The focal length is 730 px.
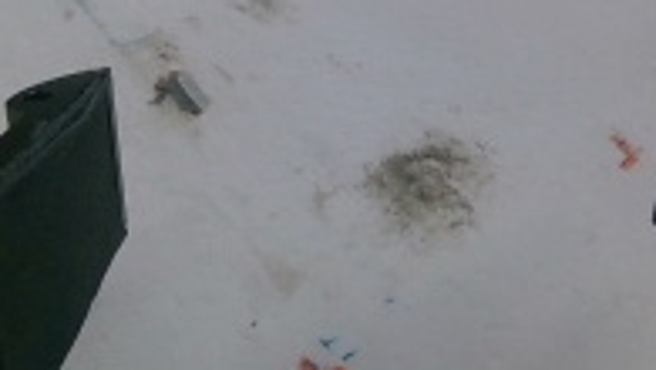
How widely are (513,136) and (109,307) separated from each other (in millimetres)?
106

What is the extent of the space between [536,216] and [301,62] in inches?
2.91

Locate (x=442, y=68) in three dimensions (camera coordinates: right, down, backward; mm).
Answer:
(32, -32, -202)

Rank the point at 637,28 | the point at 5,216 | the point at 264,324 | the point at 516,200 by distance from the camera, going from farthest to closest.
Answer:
the point at 637,28, the point at 516,200, the point at 264,324, the point at 5,216

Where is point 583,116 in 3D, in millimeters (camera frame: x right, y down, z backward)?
(69, -19, -196)

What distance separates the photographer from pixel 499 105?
0.640 feet

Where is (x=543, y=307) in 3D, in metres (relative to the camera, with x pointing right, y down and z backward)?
(0.046, 0.026, -0.160)

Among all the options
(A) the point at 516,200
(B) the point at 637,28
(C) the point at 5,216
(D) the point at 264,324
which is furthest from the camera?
(B) the point at 637,28

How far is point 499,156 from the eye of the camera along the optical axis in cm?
18.4

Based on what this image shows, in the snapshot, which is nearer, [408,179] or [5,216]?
[5,216]

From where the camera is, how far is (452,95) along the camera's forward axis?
0.196m

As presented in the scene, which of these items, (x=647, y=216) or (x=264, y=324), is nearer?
(x=264, y=324)

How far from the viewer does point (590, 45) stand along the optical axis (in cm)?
21.4

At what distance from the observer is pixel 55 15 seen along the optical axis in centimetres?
20.2

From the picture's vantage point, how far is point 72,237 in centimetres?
8.8

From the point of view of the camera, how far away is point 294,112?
0.187m

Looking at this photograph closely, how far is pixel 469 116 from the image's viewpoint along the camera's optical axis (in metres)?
0.192

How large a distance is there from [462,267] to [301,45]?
0.257 ft

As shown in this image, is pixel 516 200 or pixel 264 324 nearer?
pixel 264 324

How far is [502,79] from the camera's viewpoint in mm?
202

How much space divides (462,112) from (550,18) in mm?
53

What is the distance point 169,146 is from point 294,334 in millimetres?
57

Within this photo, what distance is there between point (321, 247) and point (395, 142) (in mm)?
36
